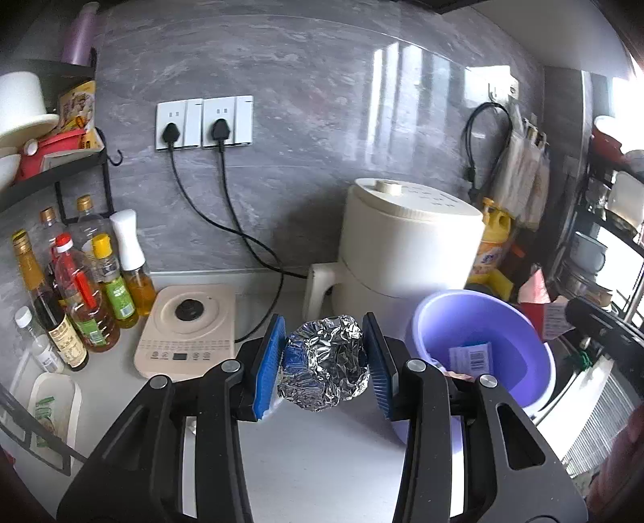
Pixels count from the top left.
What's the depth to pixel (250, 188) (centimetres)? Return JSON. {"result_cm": 41.9}
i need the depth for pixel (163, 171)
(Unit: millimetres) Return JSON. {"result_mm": 358}
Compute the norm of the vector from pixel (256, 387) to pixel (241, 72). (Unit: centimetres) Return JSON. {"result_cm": 44.1}
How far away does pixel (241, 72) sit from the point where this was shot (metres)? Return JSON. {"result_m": 0.311}
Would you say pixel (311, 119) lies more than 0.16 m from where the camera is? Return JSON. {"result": true}
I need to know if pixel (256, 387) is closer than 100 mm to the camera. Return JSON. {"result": true}
